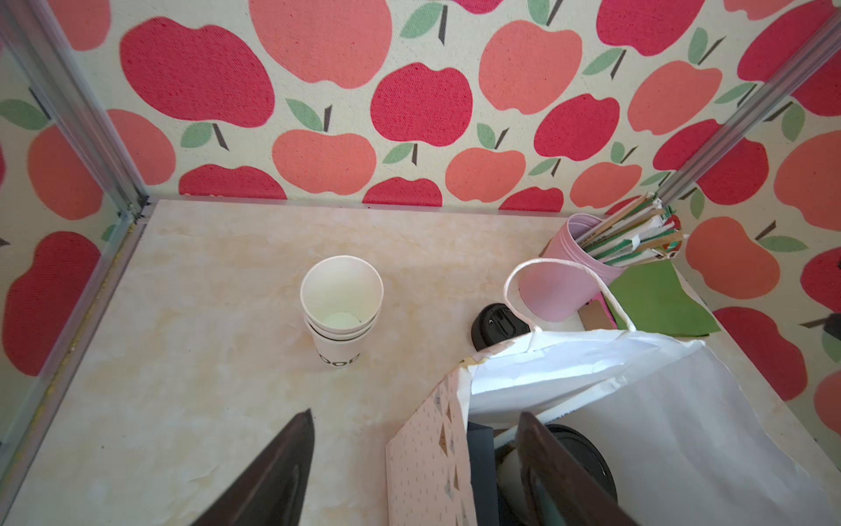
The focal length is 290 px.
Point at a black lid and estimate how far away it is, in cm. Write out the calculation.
Position in the image: (497, 325)
Opposite edges: (471, 332), (515, 316)
Apparent size = √((515 − 471)² + (332 − 316)²) = 47 px
Actual size ≈ 7.5 cm
Depth = focal length × actual size / apparent size = 290 × 7.5 / 47 = 46.3 cm
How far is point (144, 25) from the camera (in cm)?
37.4
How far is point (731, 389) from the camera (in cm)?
21.3
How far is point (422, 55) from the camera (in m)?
0.462
